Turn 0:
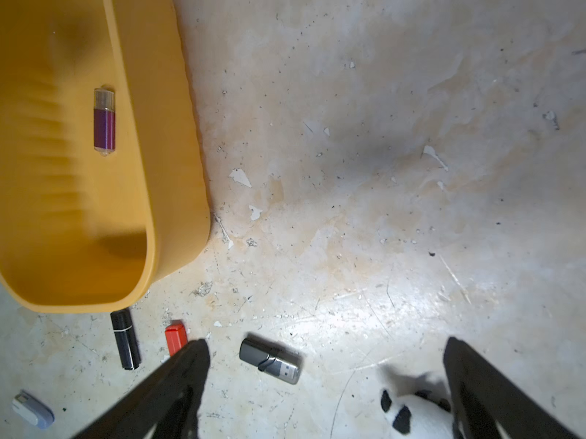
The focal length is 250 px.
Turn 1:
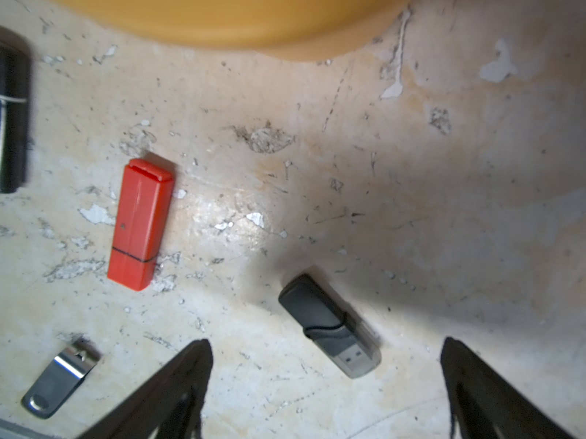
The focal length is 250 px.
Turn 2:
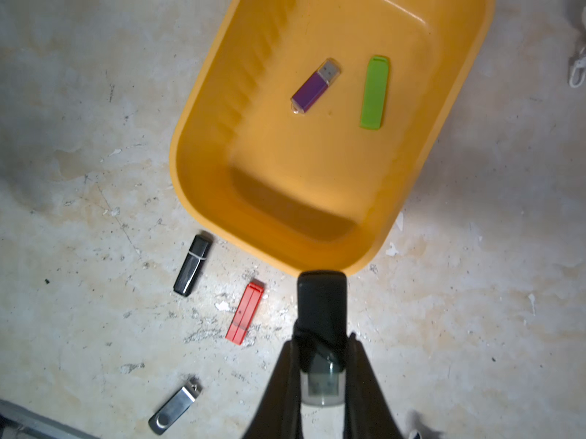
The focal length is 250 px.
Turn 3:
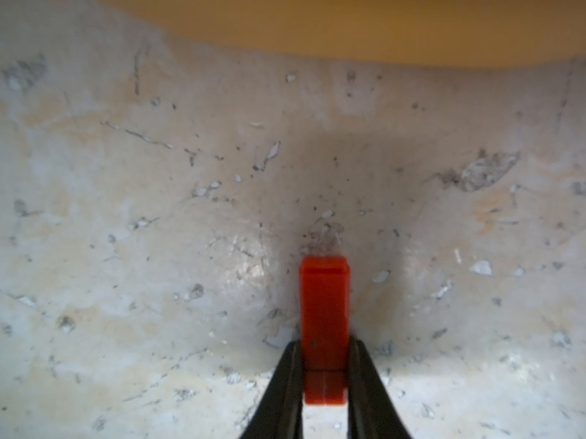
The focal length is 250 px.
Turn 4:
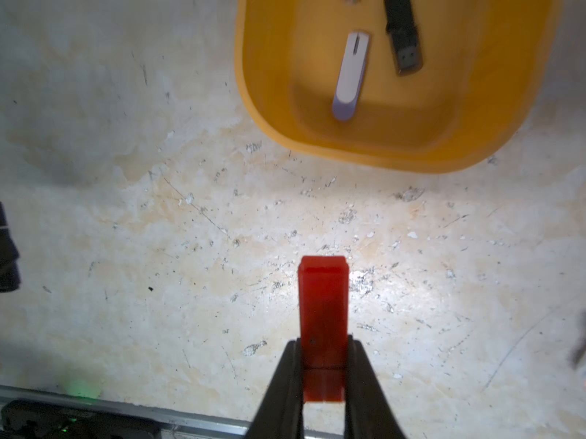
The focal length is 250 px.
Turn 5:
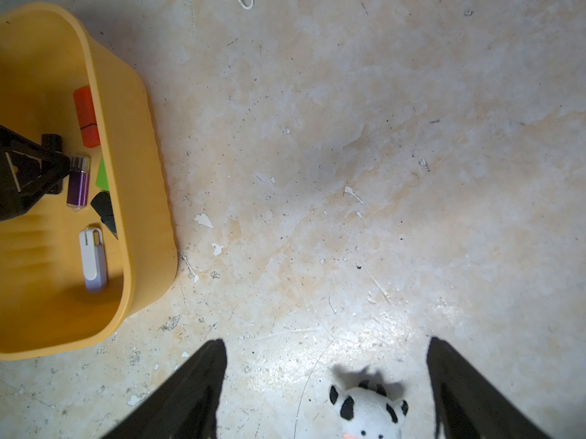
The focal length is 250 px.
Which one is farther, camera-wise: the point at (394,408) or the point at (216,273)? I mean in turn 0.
the point at (216,273)
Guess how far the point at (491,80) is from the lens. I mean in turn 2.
Depth: 206 mm.
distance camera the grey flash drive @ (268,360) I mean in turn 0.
Estimated at 205 mm.
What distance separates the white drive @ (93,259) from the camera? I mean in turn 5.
262 mm, roughly.
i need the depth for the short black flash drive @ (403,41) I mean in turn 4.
Estimated at 165 mm.
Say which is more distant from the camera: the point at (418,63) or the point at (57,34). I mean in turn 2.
It's the point at (57,34).
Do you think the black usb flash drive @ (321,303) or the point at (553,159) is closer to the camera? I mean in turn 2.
The black usb flash drive @ (321,303) is closer to the camera.
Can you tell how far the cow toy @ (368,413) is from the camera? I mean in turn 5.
Its depth is about 190 mm.
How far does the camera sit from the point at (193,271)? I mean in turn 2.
About 245 mm.
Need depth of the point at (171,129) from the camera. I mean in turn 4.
Approximately 228 mm.
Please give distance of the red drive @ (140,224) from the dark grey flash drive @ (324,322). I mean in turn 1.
The distance is about 87 mm.
